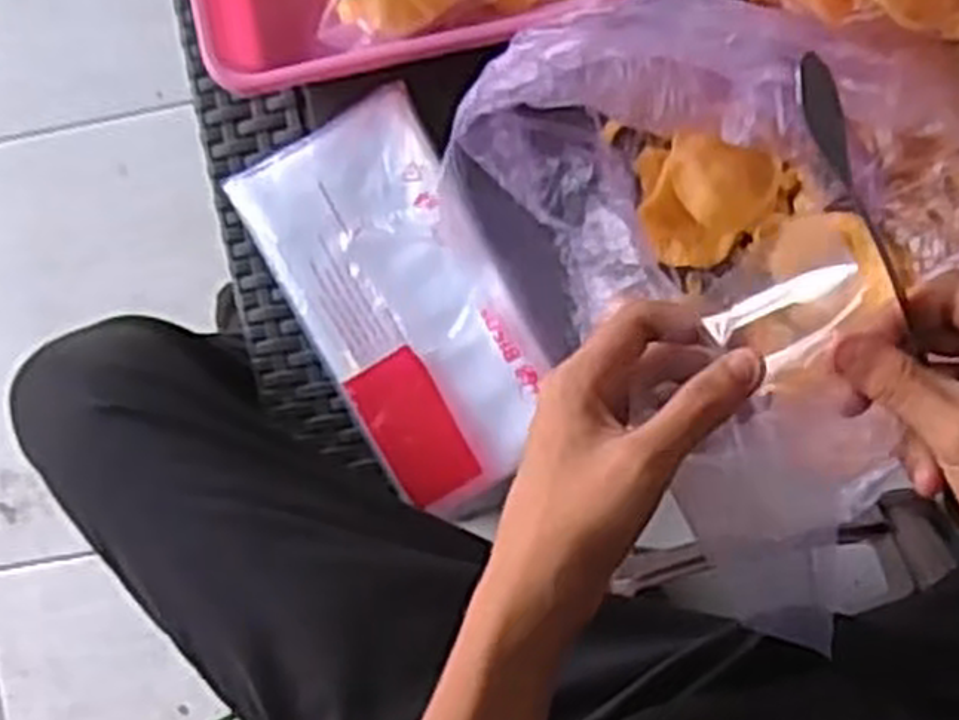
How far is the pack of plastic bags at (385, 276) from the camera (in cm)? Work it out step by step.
Opposite edges: (288, 146), (490, 509)
True size: about 21.9 cm
Apparent size = sqrt((490 - 288)^2 + (509 - 146)^2) = 415 px
Focal length: about 1140 px
Depth = focal length * true size / apparent size = 1140 * 21.9 / 415 = 60.2 cm
